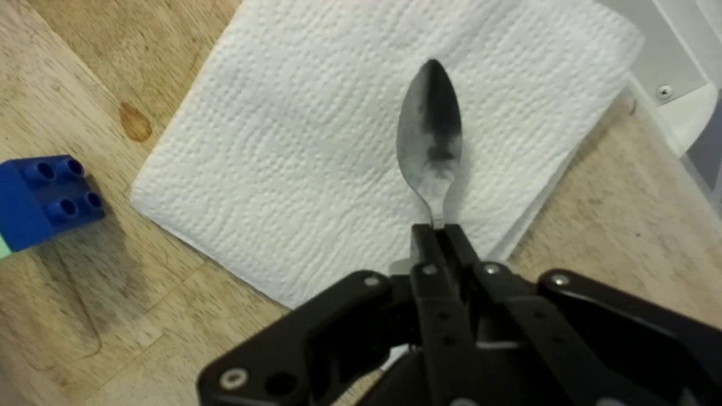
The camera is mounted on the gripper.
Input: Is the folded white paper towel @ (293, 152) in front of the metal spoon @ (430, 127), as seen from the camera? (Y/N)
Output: N
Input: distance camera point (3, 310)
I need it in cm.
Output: It's roughly 20.4 cm from the lens.
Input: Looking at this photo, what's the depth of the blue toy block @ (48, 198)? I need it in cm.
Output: Its depth is about 16.4 cm.
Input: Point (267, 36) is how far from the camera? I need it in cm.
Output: Its depth is about 16.8 cm.
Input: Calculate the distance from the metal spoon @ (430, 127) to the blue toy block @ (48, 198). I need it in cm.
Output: Just about 15.2 cm.
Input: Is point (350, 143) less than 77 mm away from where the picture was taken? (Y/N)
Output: N
